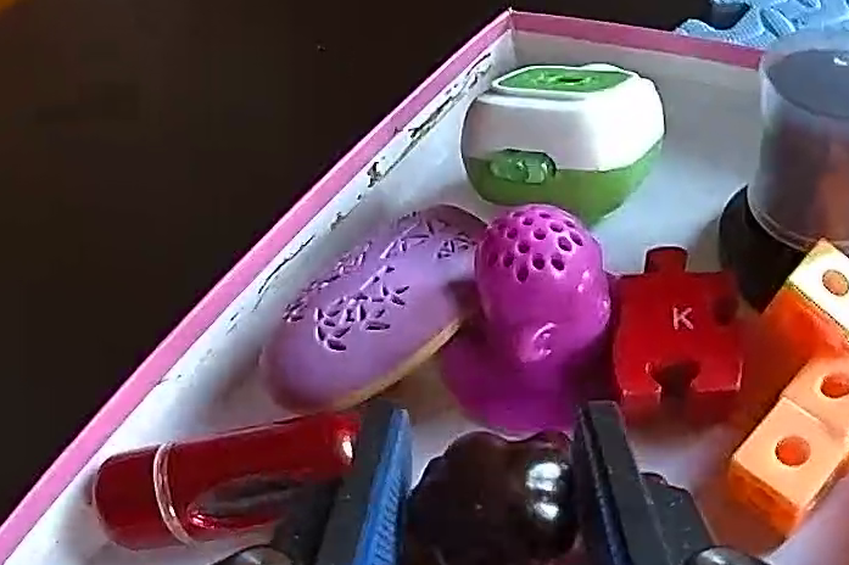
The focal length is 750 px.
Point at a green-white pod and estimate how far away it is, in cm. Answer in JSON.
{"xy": [563, 136], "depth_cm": 19.0}
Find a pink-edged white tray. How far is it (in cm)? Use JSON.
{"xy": [216, 337], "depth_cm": 19.6}
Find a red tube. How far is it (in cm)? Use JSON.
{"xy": [222, 477], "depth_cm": 15.6}
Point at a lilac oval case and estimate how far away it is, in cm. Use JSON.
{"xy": [368, 307], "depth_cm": 18.2}
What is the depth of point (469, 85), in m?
0.269
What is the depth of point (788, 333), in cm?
16.6
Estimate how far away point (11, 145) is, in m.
0.421
